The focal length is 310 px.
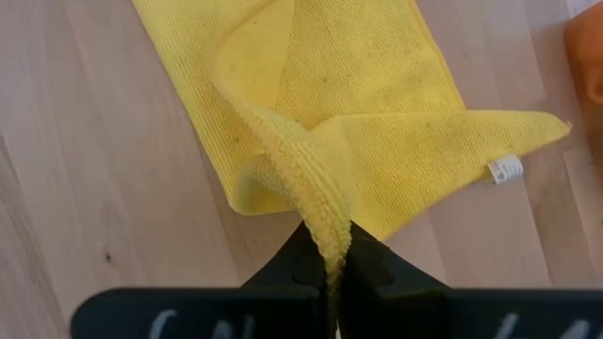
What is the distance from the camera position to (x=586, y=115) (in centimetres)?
26.2

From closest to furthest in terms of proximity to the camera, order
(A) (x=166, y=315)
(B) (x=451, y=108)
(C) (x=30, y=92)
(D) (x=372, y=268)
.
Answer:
1. (A) (x=166, y=315)
2. (D) (x=372, y=268)
3. (C) (x=30, y=92)
4. (B) (x=451, y=108)

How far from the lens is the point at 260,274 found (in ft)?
0.202

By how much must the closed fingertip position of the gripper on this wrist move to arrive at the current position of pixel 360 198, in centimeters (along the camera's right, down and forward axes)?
(3.0, 0.1, 9.9)

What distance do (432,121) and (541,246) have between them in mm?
145

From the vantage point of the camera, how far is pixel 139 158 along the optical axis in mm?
181

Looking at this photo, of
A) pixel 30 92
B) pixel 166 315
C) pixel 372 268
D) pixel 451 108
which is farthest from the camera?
pixel 451 108

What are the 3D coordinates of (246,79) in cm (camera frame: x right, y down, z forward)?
(-3.4, -5.6, 19.0)

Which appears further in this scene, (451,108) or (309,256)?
(451,108)

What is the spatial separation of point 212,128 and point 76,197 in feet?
0.278

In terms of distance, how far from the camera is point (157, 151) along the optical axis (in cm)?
18.3

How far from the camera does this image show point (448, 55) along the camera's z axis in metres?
0.234

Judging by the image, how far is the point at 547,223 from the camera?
0.251 m

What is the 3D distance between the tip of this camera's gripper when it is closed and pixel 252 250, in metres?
0.100

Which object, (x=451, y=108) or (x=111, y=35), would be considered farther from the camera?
(x=451, y=108)

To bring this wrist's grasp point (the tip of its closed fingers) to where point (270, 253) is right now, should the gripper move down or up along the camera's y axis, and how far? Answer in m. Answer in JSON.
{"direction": "down", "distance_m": 0.035}

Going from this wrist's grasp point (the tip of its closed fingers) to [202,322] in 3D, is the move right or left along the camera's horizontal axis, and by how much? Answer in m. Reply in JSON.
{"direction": "left", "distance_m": 0.022}

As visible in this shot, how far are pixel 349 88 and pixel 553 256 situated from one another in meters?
0.222

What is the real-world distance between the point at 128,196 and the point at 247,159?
2.84 inches

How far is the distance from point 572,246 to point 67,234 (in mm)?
371

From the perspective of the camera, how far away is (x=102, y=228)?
6.87 inches

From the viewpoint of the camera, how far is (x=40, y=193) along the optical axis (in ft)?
0.551

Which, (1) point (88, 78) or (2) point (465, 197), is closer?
(1) point (88, 78)

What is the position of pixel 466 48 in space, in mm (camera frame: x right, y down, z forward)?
(130, -95, 239)

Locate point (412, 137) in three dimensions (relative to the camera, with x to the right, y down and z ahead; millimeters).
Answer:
(78, -23, 216)

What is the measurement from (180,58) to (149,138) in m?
0.052

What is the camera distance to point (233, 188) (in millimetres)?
188
